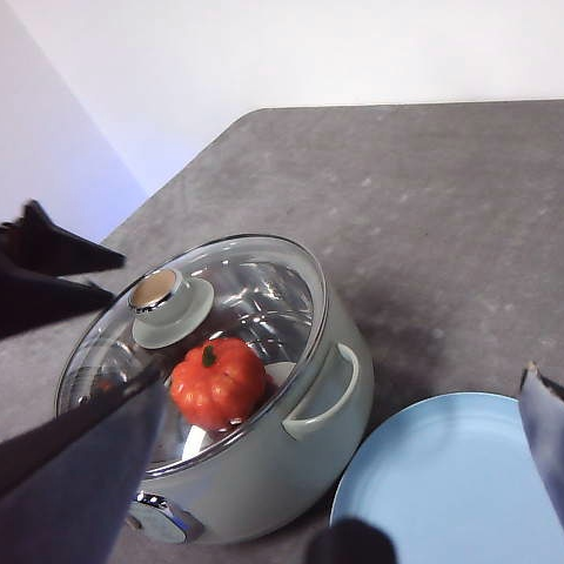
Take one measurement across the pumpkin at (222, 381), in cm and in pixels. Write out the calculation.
Actual size ≈ 7.4 cm
Edge pixels: (180, 410), (257, 358)
Size in the image = √((257 - 180)² + (410 - 358)²) = 93 px
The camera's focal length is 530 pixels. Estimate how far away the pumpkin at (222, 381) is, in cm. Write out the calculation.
Depth = focal length × actual size / size in the image = 530 × 7.4 / 93 = 42.2 cm
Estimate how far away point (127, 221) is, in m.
0.906
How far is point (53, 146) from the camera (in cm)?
132.3
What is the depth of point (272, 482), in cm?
7.9
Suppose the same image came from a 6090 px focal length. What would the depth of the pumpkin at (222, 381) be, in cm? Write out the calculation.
Depth = focal length × actual size / size in the image = 6090 × 7.4 / 93 = 484.6 cm
